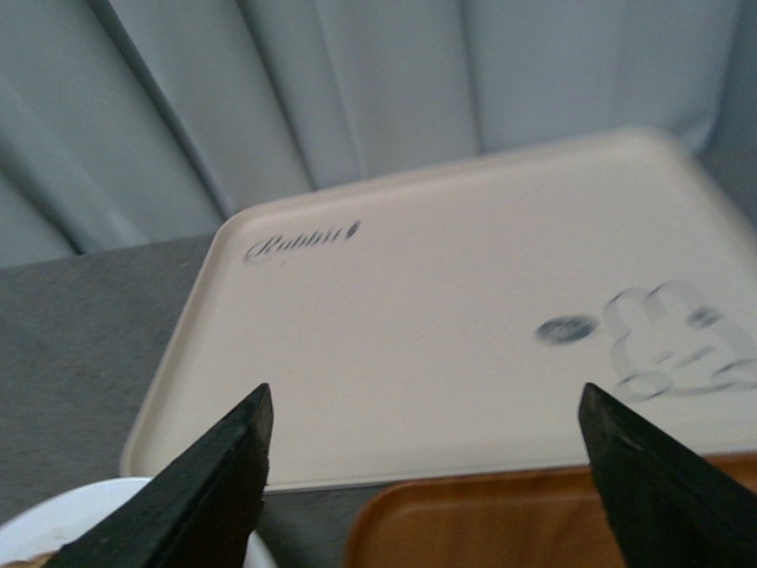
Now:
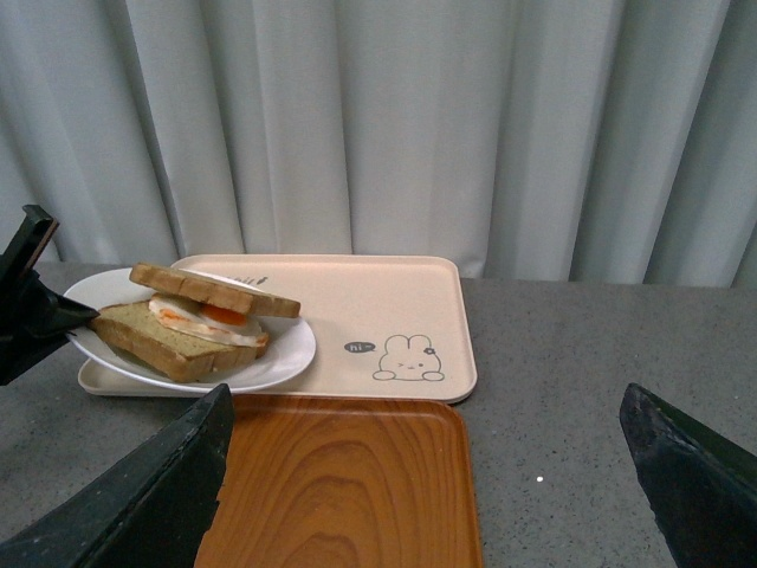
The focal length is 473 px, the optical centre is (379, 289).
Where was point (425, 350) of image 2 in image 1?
[698, 315]
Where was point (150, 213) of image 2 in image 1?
[162, 163]
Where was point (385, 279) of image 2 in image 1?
[551, 187]
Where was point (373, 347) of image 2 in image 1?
[591, 325]
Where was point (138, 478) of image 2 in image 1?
on the gripper
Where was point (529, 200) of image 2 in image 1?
out of view
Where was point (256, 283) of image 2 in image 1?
[344, 236]
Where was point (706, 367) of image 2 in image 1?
out of view
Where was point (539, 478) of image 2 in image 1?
out of view
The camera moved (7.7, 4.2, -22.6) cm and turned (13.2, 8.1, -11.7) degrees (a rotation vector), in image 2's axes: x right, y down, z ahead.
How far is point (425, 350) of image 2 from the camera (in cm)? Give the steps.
Match in image 1: (698, 315)
Lens distortion: small
Without the rotation = (698, 315) rotated by (-13.2, -8.1, 11.7) degrees = (601, 478)
Parallax in x = 601 - 425 = 176 px
Pixels from centre = 601 - 379 = 222 px
Depth = (focal length × move right - pixels from centre × move ahead) / parallax = (473 × 7.7 - 222 × (-22.6)) / 176 = (3642.1 - (-5017.2)) / 176 = 8659.3 / 176 = 49.2 cm
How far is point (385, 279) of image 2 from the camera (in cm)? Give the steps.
Match in image 1: (551, 187)
Lens distortion: small
Without the rotation = (551, 187) rotated by (-13.2, -8.1, 11.7) degrees = (482, 327)
Parallax in x = 482 - 385 = 97 px
Pixels from centre = 482 - 379 = 103 px
Depth = (focal length × move right - pixels from centre × move ahead) / parallax = (473 × 7.7 - 103 × (-22.6)) / 97 = (3642.1 - (-2327.8)) / 97 = 5969.9 / 97 = 61.5 cm
